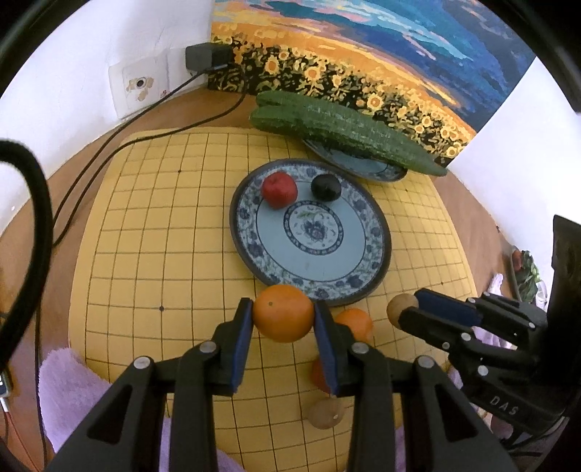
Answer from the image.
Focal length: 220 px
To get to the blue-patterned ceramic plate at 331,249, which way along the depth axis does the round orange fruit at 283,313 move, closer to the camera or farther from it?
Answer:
farther
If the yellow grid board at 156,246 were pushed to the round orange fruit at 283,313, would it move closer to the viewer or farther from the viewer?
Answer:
closer
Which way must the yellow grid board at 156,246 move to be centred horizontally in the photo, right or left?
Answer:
right
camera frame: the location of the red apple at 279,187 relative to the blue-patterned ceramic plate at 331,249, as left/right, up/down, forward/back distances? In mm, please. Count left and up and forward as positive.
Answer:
(+45, +50, -16)
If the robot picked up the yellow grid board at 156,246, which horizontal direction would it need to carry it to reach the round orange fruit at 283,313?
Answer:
right
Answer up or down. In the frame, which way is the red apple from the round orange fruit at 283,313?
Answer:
up
